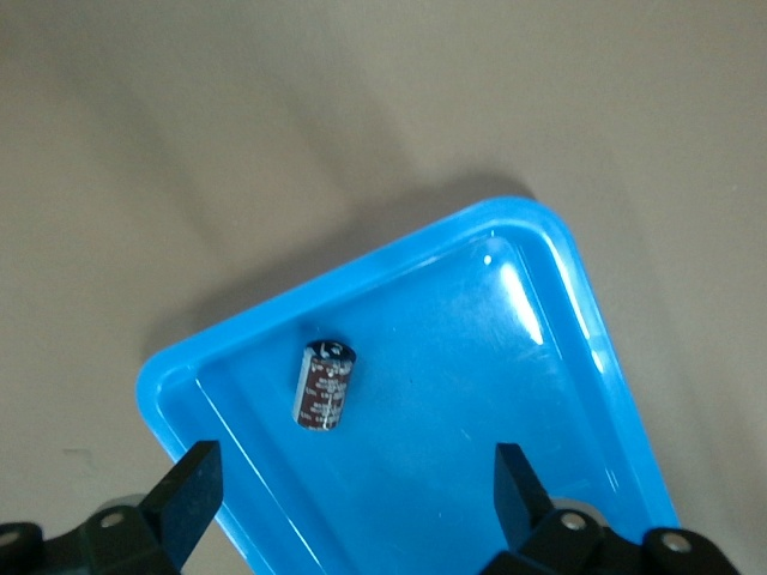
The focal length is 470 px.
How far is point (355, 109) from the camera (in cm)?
24.4
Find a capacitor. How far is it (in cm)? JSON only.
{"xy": [324, 385], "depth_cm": 26.0}
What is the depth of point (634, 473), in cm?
26.5
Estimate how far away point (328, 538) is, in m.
0.33
